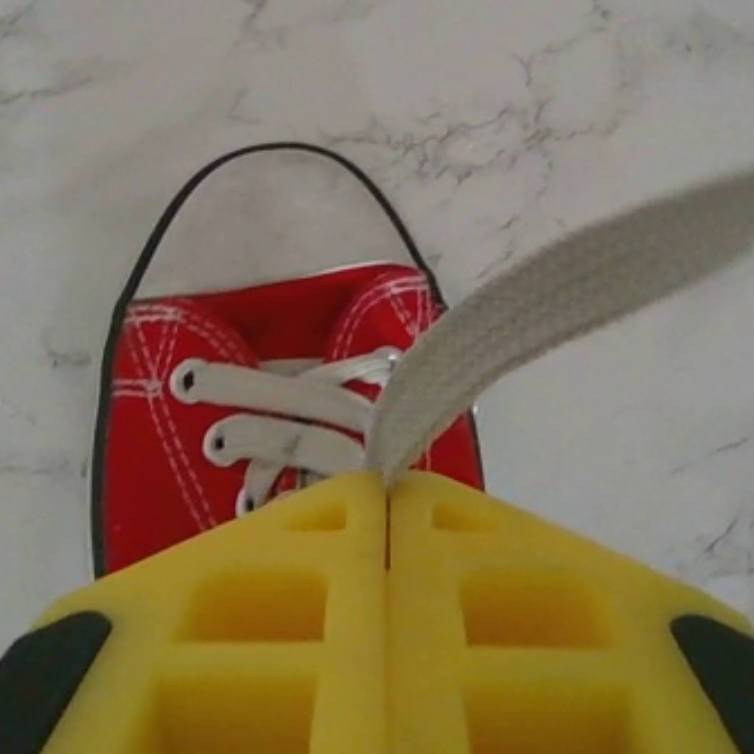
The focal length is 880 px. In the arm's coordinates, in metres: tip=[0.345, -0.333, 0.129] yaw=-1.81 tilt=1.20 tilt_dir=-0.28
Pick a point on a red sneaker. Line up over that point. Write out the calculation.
Red sneaker: at (238, 391)
Spot straight below the gripper: (331, 728)
Offset right in the picture ≈ -0.025 m
Offset up in the picture ≈ 0.056 m
Picture right, in the arm's axes = (cos(yaw), sin(yaw)) = (cos(-1.81), sin(-1.81)) = (-0.237, -0.972)
Picture up, in the arm's axes = (-sin(yaw), cos(yaw)) = (0.972, -0.237)
Move = offset right · picture right + offset up · picture up = -0.025 · (-0.237, -0.972) + 0.056 · (0.972, -0.237) = (0.060, 0.011) m
Target = tip + move = (0.345, -0.333) + (0.060, 0.011) = (0.405, -0.322) m
Distance to move = √(0.060² + 0.011²) = 0.061 m
Lined up before the move (within 0.02 m)? 0.061 ≥ 0.02, so no
